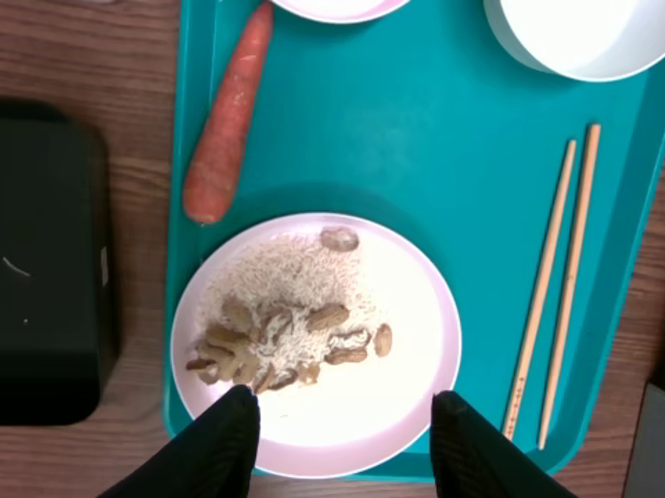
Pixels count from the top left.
- In 3D, how far are the fingertips from the teal tray at 410,132? I need it in millimetres.
- 219 millimetres
- The carrot at 214,173 on the left side of the tool?
- Yes
- I'd like the distance from the camera to the carrot at 214,173. I need it in millimetres.
- 250 millimetres
- Is the white bowl at 592,40 rightward of where the gripper currently is?
- Yes
